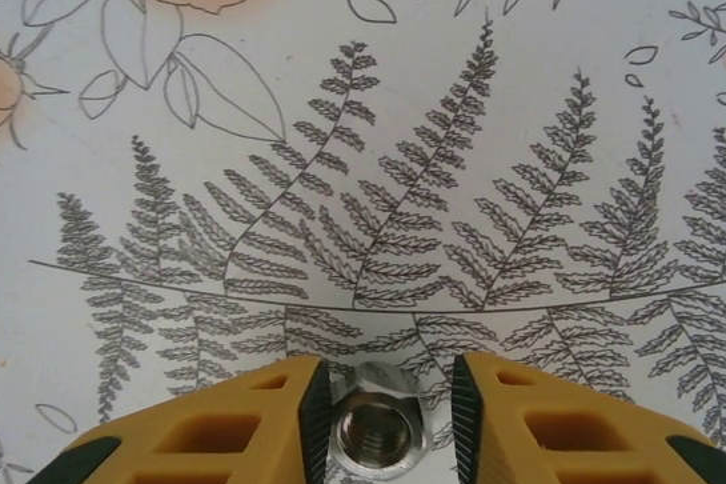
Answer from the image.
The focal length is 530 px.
Which way, and how far, should the hand shift sideways to be centered on the silver flanged hex nut, in millimeters? Answer in JSON. Positive means right.
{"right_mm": -2}
